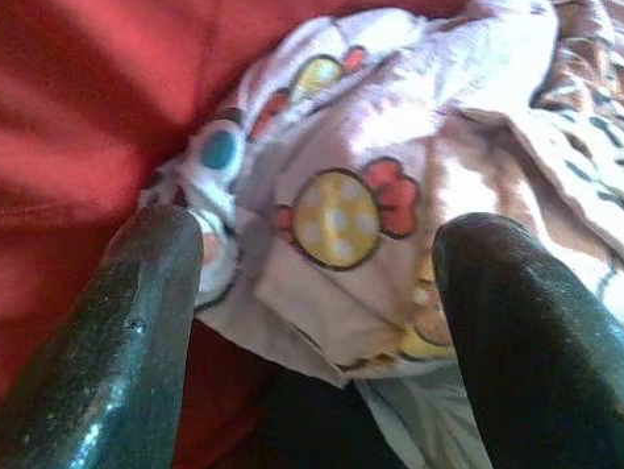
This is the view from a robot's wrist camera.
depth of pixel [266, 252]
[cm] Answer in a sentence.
From the lens, pixel [266, 252] is about 39.4 cm away.
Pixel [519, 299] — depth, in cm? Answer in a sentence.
The distance from the camera to pixel [519, 299] is 7.5 cm.
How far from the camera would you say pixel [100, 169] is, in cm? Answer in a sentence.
Pixel [100, 169] has a depth from the camera of 31.8 cm.
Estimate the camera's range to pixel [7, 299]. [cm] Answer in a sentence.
From the viewpoint of this photo, pixel [7, 299] is 33.5 cm away.
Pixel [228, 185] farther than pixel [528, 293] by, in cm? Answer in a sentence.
Measured from the camera, pixel [228, 185] sits behind pixel [528, 293] by 28.9 cm.
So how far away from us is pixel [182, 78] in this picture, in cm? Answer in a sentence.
Pixel [182, 78] sits 33.2 cm from the camera.
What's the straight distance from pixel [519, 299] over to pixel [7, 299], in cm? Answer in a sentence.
The distance of pixel [519, 299] from pixel [7, 299] is about 34.8 cm.
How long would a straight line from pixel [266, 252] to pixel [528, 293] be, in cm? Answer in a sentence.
A string stretched from pixel [266, 252] to pixel [528, 293] would measure 32.7 cm.
